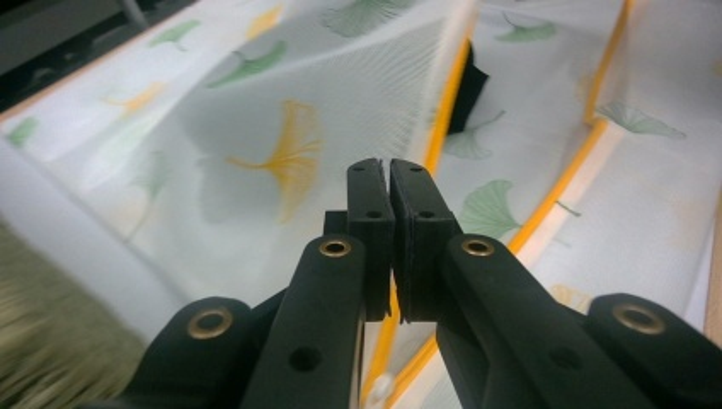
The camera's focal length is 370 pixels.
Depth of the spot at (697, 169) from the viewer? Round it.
I'd estimate 22 cm.

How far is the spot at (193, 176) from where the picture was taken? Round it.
Somewhere near 25 cm.

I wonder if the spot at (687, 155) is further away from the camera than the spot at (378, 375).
yes

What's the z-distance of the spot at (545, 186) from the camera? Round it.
Around 23 cm.

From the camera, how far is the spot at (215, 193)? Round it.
Approximately 24 cm.

